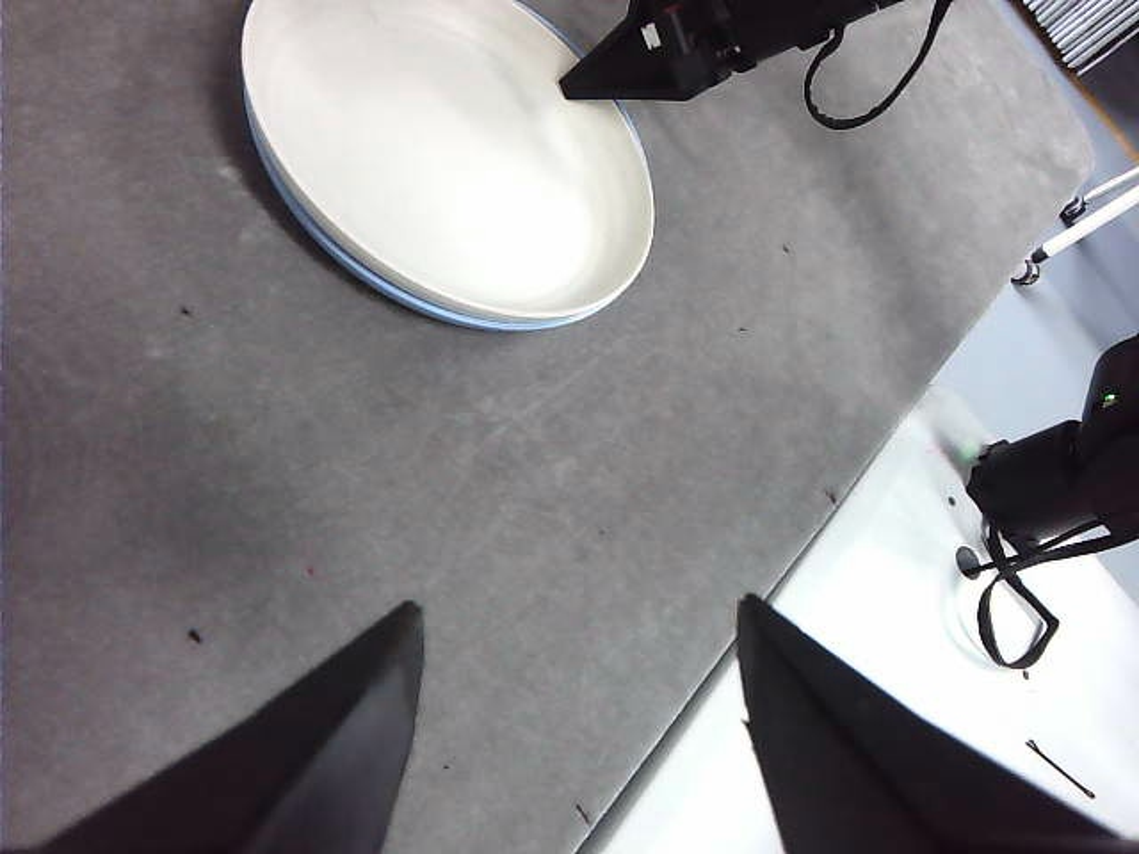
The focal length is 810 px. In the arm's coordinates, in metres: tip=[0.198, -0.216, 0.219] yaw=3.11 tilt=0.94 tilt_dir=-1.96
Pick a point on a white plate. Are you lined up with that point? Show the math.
White plate: at (447, 161)
Going straight down, the gripper lands at: (338, 760)
Error right in the picture ≈ 0.009 m
Error up in the picture ≈ 0.269 m
Picture right, in the arm's axes = (cos(yaw), sin(yaw)) = (cos(3.11), sin(3.11)) = (-1.000, 0.032)
Picture up, in the arm's axes = (-sin(yaw), cos(yaw)) = (-0.032, -1.000)
Move = error right × picture right + error up × picture up = 0.009 × (-1.000, 0.032) + 0.269 × (-0.032, -1.000) = (-0.018, -0.269) m
New position = tip + move = (0.198, -0.216) + (-0.018, -0.269) = (0.180, -0.485) m
Distance to move = √((-0.018)² + (-0.269)²) = 0.270 m
Lined up (within 0.02 m)? 0.270 ≥ 0.02, so no
